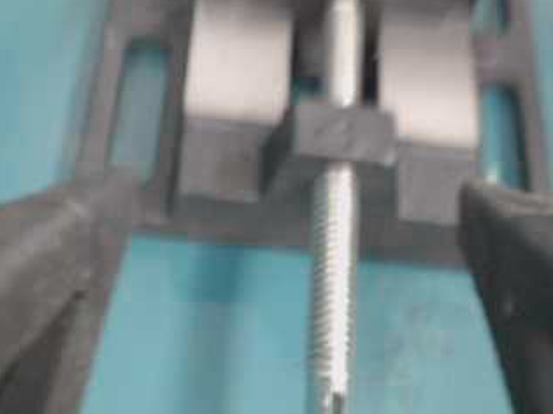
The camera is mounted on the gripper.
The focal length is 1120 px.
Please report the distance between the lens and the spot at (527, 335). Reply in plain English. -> 14.1 cm, roughly.
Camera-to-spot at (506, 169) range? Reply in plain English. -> Looks like 38.4 cm.
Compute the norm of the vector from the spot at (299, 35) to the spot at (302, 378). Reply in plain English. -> I get 11.6 cm.
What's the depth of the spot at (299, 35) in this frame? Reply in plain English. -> Depth: 37.4 cm.
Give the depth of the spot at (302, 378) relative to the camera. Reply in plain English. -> Approximately 33.0 cm.
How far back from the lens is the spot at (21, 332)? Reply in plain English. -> About 11.3 cm from the camera.
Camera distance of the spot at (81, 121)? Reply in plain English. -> Its depth is about 36.7 cm.
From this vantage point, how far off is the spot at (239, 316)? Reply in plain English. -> Approximately 33.7 cm.
